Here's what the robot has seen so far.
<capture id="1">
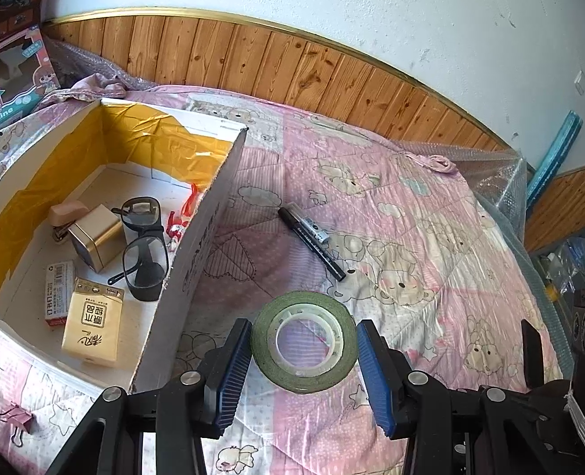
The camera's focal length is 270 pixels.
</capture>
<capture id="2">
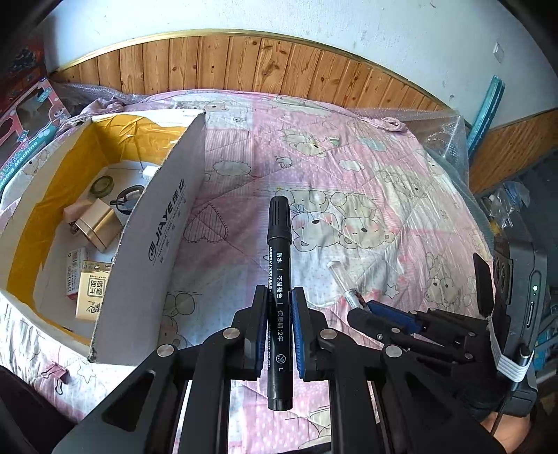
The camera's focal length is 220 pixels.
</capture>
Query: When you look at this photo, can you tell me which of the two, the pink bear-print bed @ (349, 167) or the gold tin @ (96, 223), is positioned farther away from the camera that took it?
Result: pink bear-print bed
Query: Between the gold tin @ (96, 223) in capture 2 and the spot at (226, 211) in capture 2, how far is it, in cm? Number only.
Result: 19.1
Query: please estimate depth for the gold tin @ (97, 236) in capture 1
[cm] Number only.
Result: 22.9
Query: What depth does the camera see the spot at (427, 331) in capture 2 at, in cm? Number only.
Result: 14.1
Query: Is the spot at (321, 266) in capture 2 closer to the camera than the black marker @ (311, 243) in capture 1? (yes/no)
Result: yes
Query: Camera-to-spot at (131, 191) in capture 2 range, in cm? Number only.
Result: 27.5
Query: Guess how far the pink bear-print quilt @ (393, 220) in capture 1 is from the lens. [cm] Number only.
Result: 49.7
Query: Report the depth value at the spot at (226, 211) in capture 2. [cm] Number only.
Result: 30.9
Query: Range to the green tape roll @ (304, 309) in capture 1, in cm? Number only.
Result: 12.7
